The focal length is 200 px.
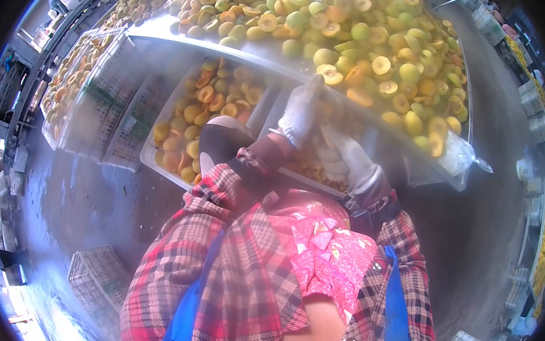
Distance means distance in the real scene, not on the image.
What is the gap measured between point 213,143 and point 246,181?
0.161 m

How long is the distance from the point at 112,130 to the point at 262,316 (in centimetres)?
96.3

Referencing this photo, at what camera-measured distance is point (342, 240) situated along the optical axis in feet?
0.900

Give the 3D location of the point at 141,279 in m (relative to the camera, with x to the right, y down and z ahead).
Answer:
(-0.136, 0.110, 0.147)

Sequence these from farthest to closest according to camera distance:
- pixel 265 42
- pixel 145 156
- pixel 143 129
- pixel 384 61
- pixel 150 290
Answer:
pixel 143 129 > pixel 145 156 > pixel 265 42 > pixel 384 61 > pixel 150 290

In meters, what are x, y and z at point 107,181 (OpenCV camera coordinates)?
(-1.053, 0.055, 0.928)

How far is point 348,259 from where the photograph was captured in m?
0.227

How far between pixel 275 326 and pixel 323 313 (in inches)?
2.37

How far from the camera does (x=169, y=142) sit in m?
0.664

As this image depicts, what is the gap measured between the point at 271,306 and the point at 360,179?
0.925 ft

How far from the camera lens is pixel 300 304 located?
0.154 m

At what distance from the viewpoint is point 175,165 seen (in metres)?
0.670

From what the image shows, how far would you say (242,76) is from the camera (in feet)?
2.260

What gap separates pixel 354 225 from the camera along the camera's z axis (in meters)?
0.327

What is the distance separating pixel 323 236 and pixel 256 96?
0.548 meters

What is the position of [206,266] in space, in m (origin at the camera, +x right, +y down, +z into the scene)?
(-0.068, 0.098, 0.178)

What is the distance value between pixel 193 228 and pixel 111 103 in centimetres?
78.4

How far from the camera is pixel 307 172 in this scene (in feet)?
2.279

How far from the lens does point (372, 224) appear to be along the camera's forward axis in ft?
1.016

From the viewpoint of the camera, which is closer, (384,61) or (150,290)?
(150,290)

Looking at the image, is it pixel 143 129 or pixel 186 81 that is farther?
pixel 143 129

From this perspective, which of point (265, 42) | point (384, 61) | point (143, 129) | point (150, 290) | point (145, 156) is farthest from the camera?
point (143, 129)
